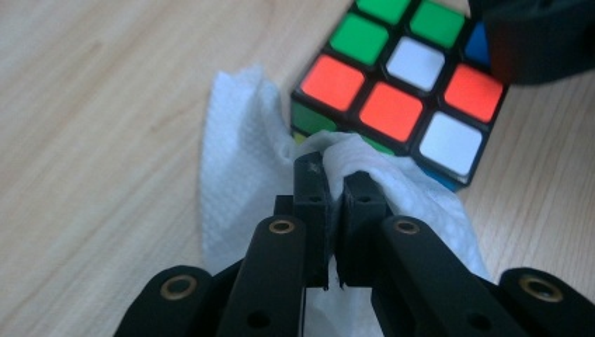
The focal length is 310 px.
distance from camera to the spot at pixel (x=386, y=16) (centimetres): 9.6
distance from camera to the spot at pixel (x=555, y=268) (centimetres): 12.7
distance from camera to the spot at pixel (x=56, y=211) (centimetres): 13.2
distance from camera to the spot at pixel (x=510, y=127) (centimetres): 14.7
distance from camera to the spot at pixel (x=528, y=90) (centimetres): 15.4
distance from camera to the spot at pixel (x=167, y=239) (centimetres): 12.9
